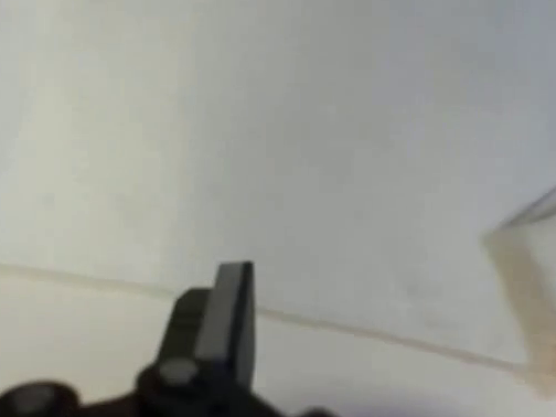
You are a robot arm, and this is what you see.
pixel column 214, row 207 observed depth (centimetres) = 31.2
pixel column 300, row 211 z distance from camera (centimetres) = 30.6
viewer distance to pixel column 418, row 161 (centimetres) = 29.2
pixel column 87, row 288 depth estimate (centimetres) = 33.4
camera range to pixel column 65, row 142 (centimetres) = 31.5
